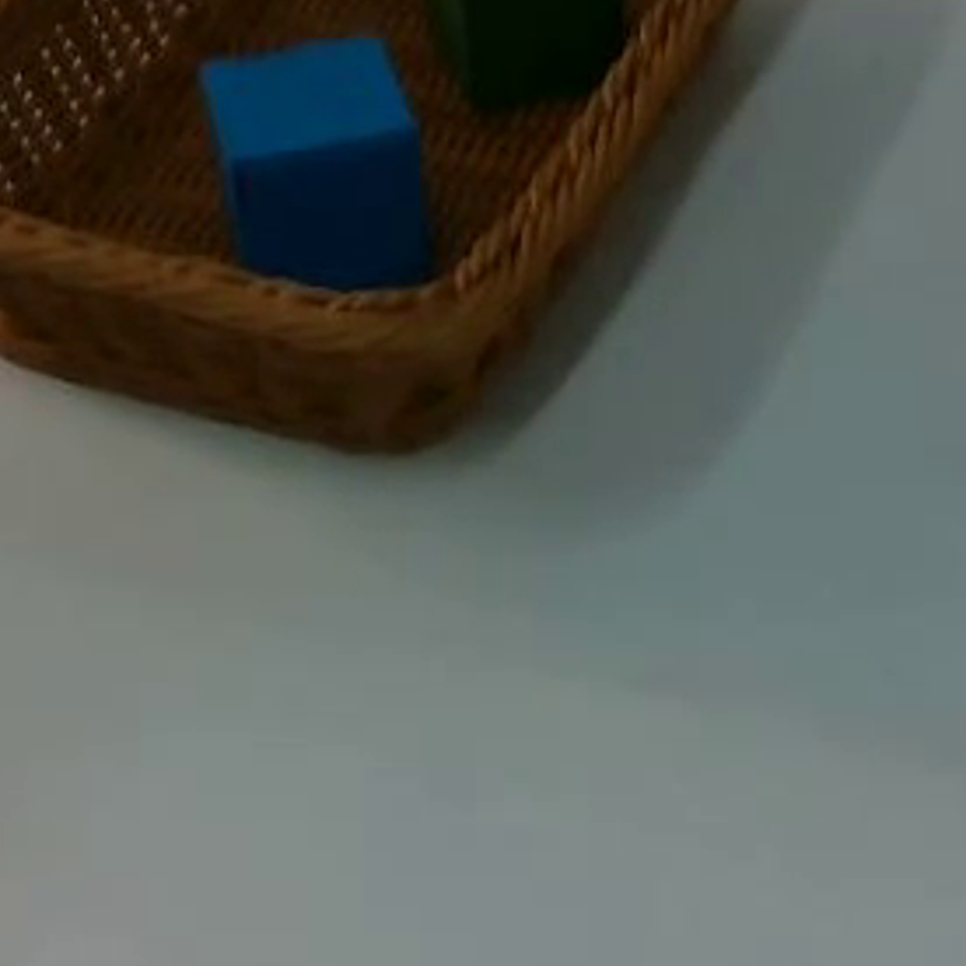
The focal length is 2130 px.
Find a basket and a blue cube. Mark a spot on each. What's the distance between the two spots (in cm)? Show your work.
Basket: pixel (22, 148), depth ≈ 61.0 cm
Blue cube: pixel (320, 145), depth ≈ 55.1 cm
Offset in the image plane ≈ 9.3 cm
Depth offset = 61.0 - 55.1 = 5.9 cm
Straight-line distance = √(offset in the image plane² + depth offset²) = √(9.3² + 5.9²) = 11.0 cm
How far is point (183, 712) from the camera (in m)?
0.510
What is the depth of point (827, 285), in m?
0.609
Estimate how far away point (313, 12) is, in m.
0.687
